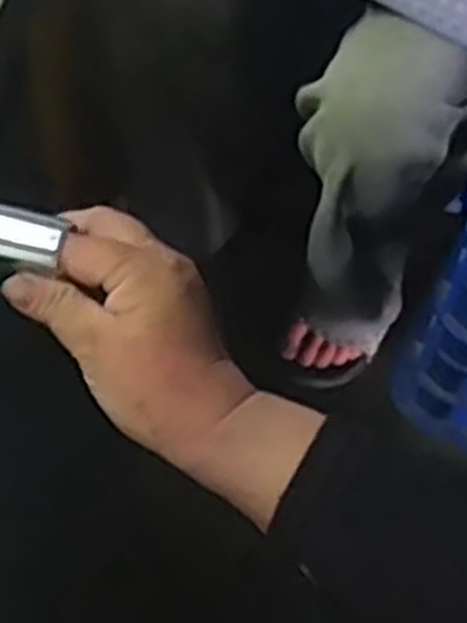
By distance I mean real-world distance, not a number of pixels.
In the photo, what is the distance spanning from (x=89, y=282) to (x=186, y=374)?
0.062 m

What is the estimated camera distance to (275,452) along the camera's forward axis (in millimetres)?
402

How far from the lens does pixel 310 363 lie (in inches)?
40.85

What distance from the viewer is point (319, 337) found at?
1017 millimetres

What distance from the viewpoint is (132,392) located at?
16.04 inches

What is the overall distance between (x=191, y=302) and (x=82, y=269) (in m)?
0.050

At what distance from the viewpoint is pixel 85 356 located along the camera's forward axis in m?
0.421

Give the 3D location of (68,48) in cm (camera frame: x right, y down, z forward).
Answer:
(-12.3, -19.7, 74.7)

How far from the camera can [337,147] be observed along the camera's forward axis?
700 millimetres

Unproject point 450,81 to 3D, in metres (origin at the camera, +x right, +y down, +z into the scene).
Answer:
(0.153, -0.162, 0.699)

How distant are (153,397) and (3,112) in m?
0.418

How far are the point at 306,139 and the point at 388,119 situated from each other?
0.267 ft

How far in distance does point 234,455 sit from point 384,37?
15.09 inches

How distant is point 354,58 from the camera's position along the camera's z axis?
67.6 cm

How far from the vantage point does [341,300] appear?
2.930 ft

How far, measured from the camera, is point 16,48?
0.729 metres

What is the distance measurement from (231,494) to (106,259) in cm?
11.2

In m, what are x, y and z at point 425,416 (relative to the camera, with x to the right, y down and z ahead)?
(0.162, 0.089, 0.841)
